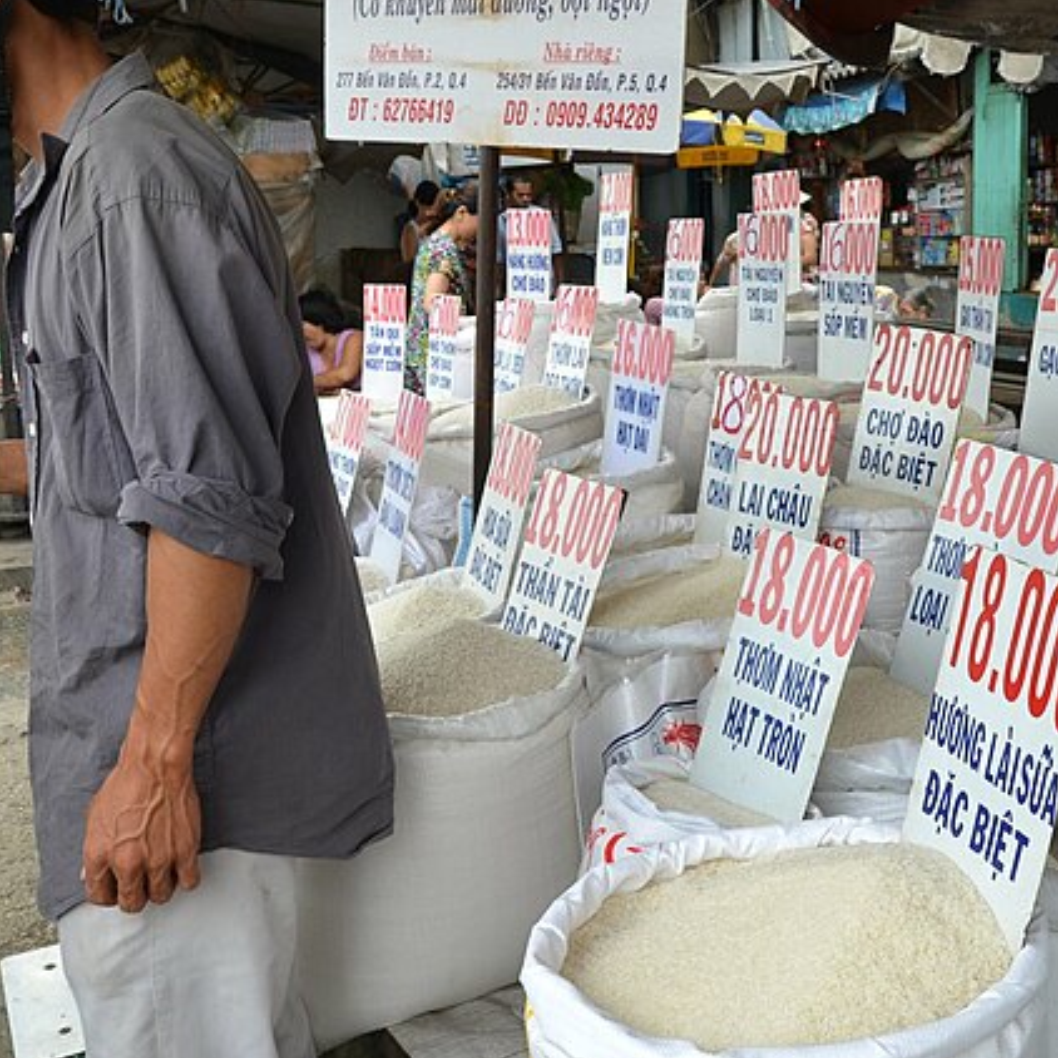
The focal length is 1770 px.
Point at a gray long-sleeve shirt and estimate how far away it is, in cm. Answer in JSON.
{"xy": [191, 472], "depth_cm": 157.3}
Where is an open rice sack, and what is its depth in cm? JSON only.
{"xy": [445, 831], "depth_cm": 189.3}
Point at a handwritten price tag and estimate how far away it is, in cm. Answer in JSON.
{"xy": [1004, 728], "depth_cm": 146.2}
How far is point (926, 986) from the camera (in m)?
1.36
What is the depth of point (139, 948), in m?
1.70
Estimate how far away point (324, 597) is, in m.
1.75
